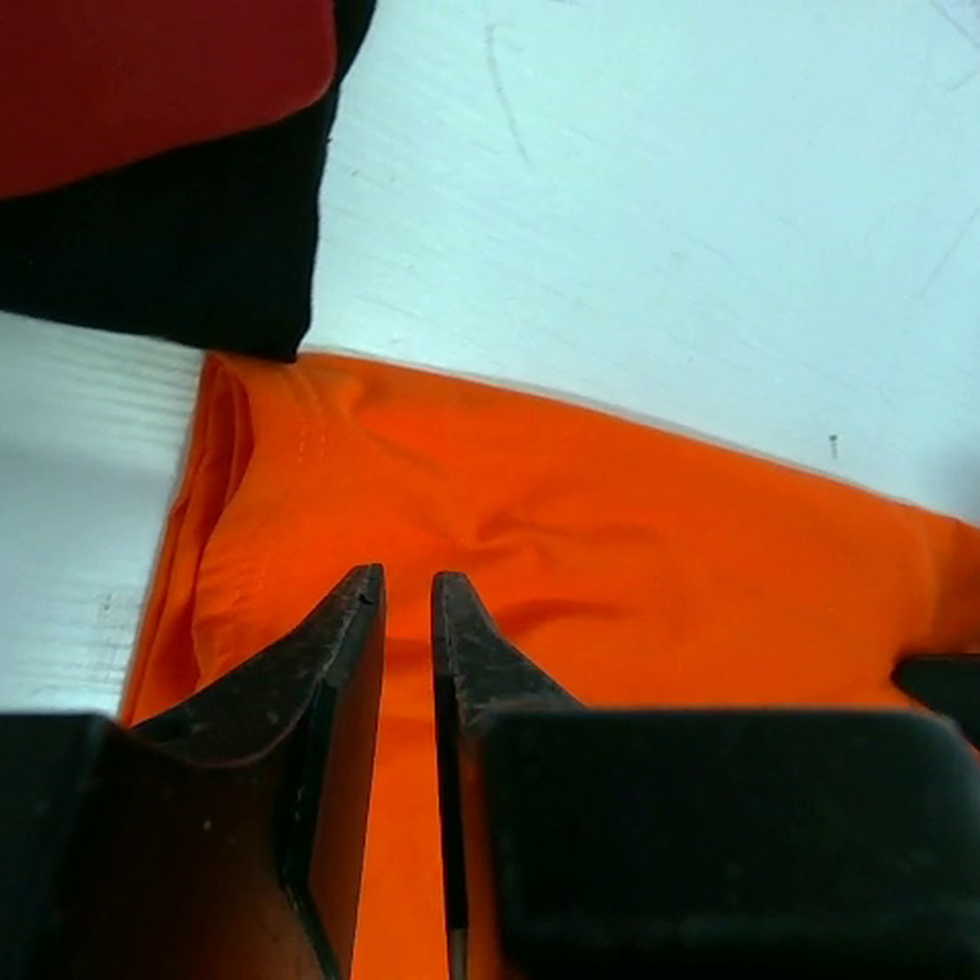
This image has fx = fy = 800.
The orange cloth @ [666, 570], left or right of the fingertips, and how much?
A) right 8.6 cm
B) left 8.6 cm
A
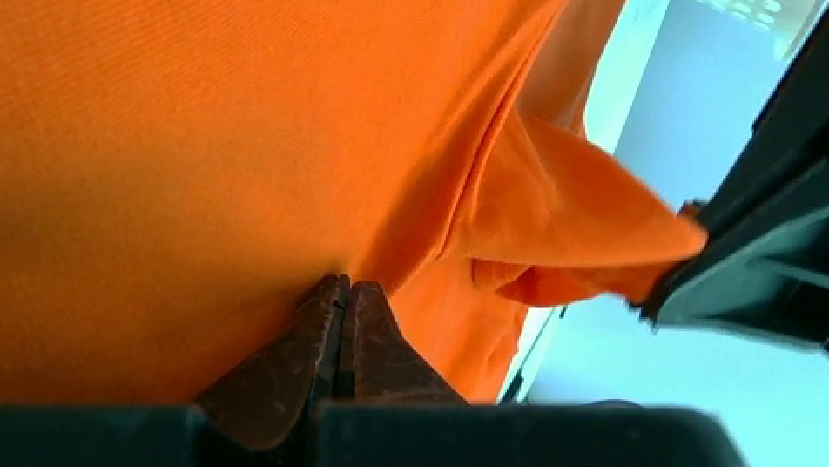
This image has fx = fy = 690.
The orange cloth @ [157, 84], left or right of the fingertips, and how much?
left 1.9 cm
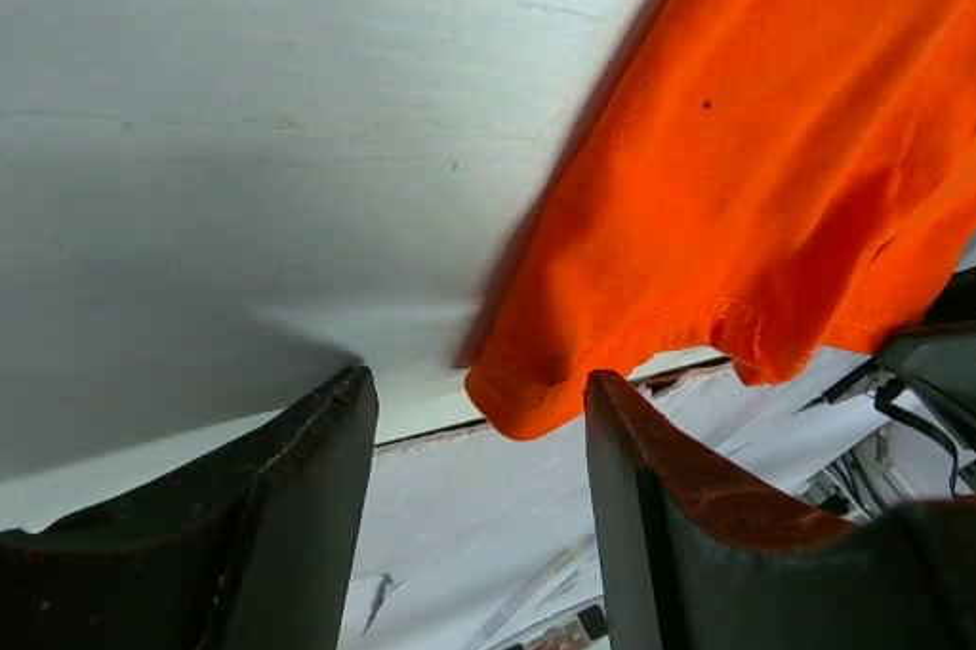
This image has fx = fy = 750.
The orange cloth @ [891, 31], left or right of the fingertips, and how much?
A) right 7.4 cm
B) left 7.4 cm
A
